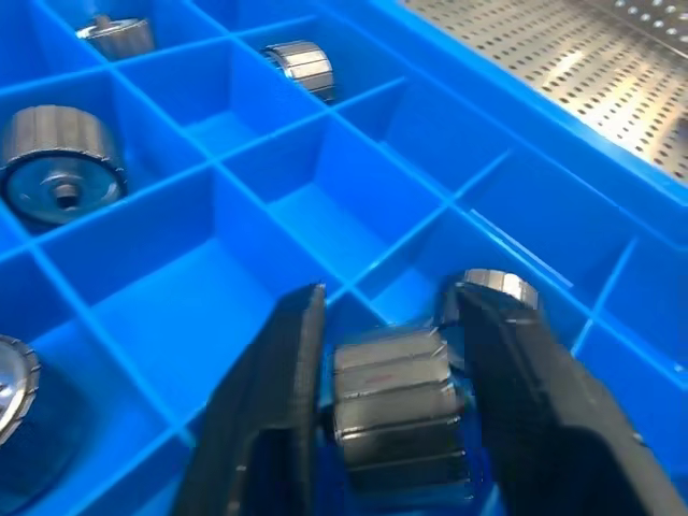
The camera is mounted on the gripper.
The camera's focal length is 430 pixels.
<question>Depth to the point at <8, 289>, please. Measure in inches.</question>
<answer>4 inches</answer>
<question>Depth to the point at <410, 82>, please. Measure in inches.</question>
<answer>7 inches</answer>
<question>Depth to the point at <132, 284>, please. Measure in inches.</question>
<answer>5 inches</answer>
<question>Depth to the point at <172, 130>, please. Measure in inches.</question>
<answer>5 inches</answer>
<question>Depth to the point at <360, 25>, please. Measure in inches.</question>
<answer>7 inches</answer>
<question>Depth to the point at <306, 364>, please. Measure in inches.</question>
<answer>3 inches</answer>
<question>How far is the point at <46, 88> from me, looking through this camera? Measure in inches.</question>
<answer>5 inches</answer>
